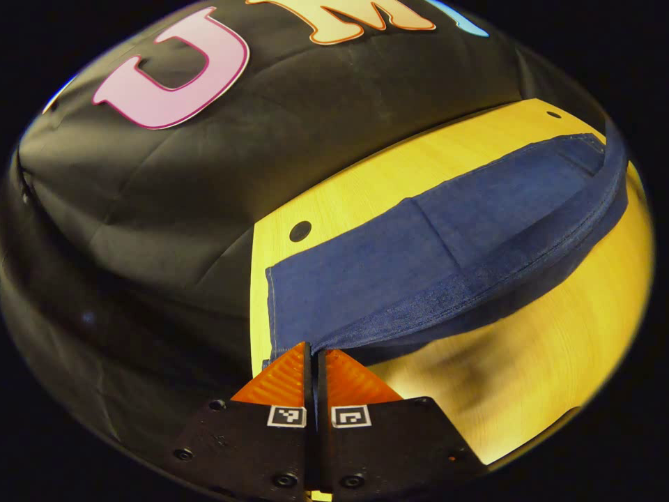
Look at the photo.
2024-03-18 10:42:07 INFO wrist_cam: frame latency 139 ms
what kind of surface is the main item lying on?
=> it's lying on a light, yellowish wood-look tabletop.
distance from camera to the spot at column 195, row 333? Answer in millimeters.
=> 587 millimetres
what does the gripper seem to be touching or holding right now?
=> its fingers look closed at the edge of some dark blue denim fabric.
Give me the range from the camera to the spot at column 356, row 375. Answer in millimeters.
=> 94 millimetres
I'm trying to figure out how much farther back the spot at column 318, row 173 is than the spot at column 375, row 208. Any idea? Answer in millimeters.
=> 103 millimetres
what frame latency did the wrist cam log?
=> 139 ms
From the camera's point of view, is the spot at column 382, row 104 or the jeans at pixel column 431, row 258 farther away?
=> the spot at column 382, row 104
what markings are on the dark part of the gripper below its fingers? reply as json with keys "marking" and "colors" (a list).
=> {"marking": "square tag patterns", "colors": ["black", "white"]}
